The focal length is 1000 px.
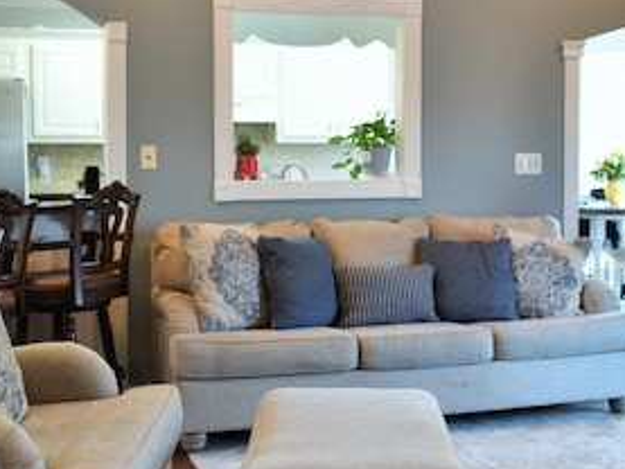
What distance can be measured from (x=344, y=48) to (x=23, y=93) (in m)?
2.44

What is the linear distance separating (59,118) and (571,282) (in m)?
4.68

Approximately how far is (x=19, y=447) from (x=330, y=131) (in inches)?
223

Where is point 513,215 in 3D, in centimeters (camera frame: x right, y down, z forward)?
(116, -11, 568)

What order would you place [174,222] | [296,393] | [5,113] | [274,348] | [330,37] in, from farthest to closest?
[5,113] > [330,37] > [174,222] > [274,348] > [296,393]

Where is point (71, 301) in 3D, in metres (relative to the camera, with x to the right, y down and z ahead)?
(-1.09, 0.30, 4.65)

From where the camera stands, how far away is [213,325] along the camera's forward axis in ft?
14.5

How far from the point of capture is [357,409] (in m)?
2.92

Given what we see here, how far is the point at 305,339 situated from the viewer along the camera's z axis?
14.1ft

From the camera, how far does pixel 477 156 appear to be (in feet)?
18.4

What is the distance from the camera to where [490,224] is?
515cm

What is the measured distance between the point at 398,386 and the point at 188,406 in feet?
3.00

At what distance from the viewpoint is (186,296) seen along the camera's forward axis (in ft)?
15.4

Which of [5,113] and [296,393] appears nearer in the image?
[296,393]

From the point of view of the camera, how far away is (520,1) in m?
5.58

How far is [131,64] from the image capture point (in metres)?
5.10

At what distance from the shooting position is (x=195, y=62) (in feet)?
17.0

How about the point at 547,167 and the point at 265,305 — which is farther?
the point at 547,167

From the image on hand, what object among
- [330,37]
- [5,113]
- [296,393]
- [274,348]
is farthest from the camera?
[5,113]

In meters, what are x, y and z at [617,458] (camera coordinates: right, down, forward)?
(1.24, 0.91, 4.00)

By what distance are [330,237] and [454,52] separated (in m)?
1.38

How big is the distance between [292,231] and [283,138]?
9.46ft
